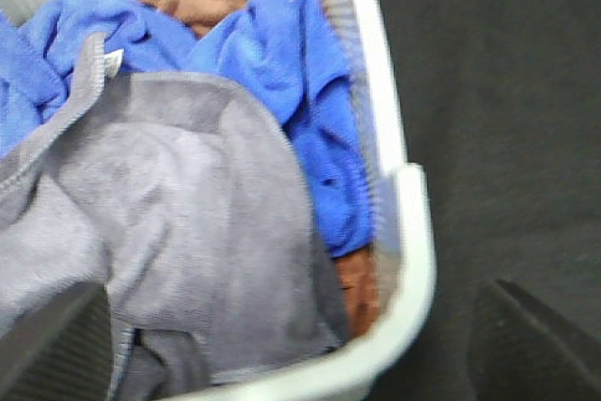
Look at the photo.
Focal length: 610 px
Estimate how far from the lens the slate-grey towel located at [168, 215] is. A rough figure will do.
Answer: 13 in.
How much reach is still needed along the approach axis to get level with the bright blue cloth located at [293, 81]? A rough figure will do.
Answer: 11 in.
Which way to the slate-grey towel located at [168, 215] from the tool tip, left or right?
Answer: Left.
